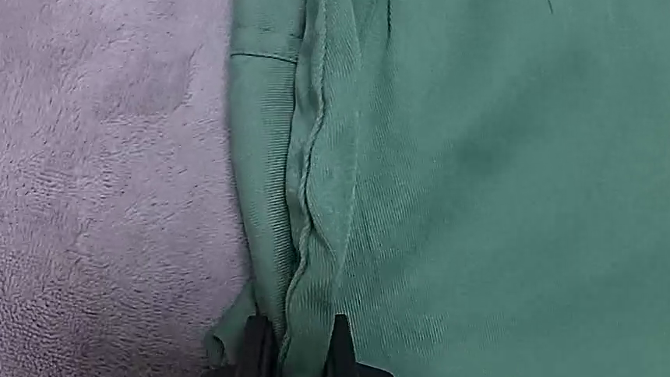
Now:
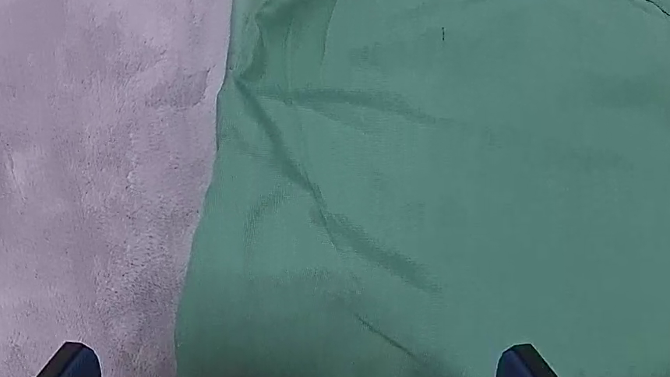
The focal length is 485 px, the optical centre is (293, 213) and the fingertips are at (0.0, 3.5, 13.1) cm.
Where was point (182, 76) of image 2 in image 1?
[152, 65]
